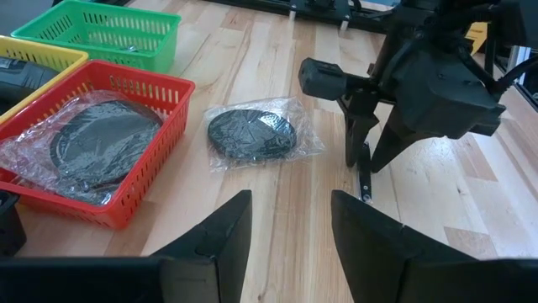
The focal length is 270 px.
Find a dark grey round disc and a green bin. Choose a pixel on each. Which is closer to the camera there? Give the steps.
Dark grey round disc: at (250, 135), depth ≈ 29.8 cm
Green bin: at (126, 36), depth ≈ 38.4 cm
Comparison: 29.8 < 38.4
Closer: dark grey round disc
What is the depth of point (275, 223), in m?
0.242
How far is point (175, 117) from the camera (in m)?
0.244
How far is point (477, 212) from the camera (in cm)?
27.9
